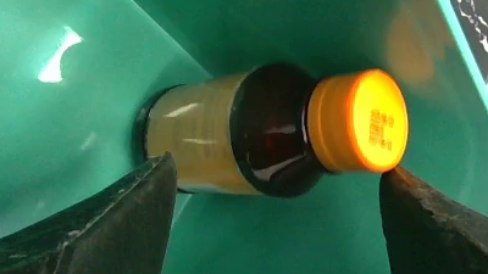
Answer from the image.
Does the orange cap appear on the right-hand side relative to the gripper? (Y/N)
Y.

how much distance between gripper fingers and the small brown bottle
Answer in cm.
About 1.2 centimeters.

